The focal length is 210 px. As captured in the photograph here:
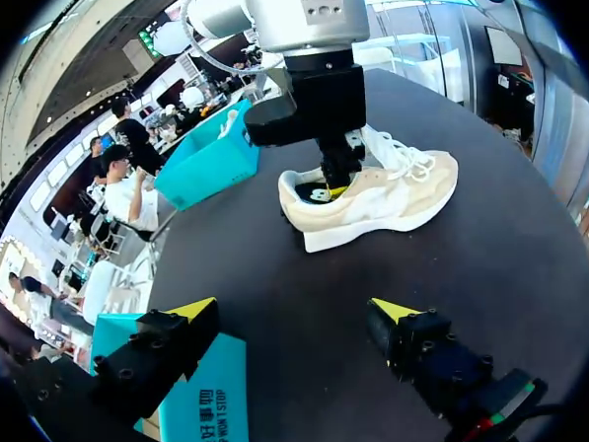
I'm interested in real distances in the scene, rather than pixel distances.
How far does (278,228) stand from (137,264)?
271.2cm

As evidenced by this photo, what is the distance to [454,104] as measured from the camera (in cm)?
40.7

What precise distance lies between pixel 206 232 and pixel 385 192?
0.41m

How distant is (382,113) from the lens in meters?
0.50

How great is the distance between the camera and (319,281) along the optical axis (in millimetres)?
288

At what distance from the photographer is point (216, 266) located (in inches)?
15.42

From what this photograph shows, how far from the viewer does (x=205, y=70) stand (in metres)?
4.22

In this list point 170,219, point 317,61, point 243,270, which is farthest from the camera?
point 170,219

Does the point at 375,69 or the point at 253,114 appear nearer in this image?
the point at 253,114

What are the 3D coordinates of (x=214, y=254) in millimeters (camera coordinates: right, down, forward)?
(-170, 70, 419)

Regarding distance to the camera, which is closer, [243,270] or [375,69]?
[243,270]

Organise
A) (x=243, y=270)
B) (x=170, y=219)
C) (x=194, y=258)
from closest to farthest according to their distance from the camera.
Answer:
(x=243, y=270)
(x=194, y=258)
(x=170, y=219)

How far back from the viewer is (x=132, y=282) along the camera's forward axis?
1271 mm

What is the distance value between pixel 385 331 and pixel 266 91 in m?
3.14

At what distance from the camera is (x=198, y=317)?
78 mm

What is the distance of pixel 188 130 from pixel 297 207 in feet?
7.33

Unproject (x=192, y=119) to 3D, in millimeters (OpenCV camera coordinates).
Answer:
(-1158, -1158, 1981)

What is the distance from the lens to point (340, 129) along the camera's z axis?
6.85 inches

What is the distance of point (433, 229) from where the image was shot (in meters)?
0.26

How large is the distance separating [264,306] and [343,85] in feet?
0.98

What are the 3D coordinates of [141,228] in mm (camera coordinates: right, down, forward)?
(-1191, 54, 1310)

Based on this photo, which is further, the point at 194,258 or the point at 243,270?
the point at 194,258

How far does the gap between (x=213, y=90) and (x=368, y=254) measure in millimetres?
5712
